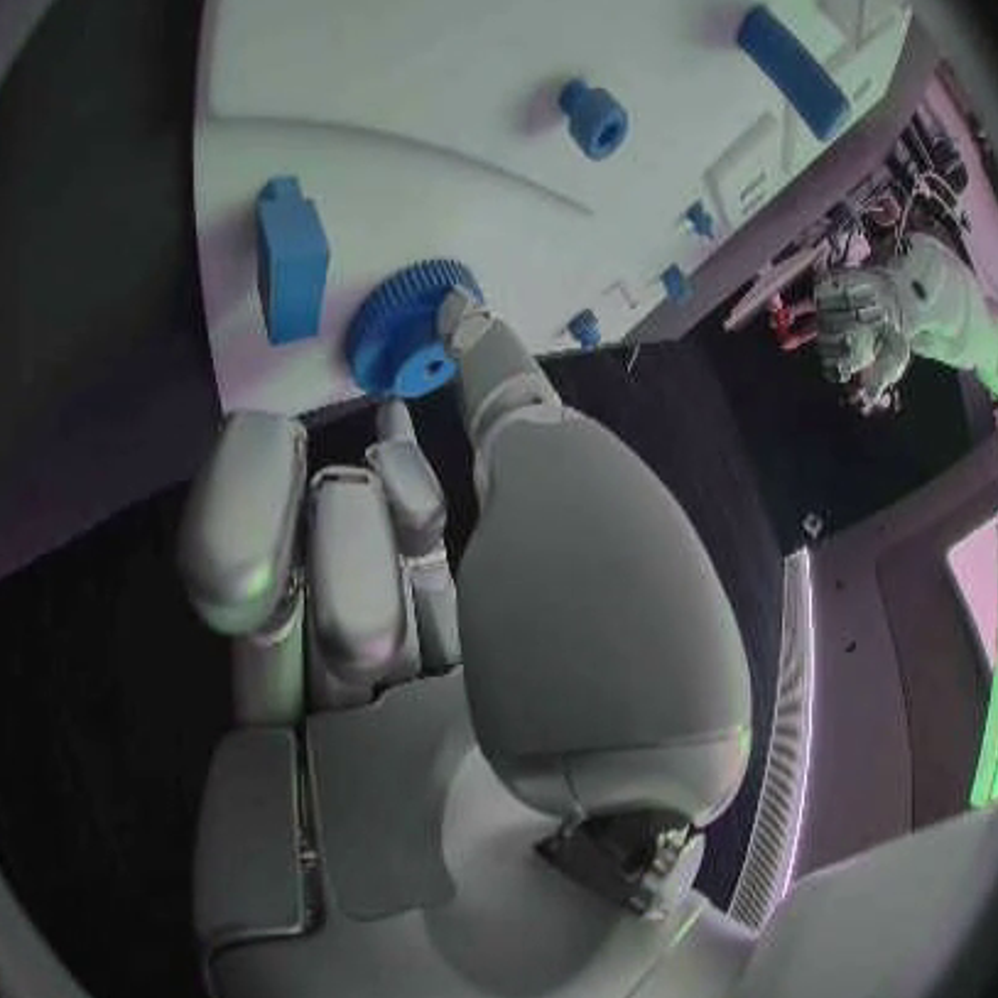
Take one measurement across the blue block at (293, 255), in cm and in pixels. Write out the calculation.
Physical span: about 3.1 cm
Opposite edges: (293, 177), (293, 342)
Span in pixels = 342 - 177 = 165 px
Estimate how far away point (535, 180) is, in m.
0.082
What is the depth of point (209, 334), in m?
0.077
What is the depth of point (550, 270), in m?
0.154
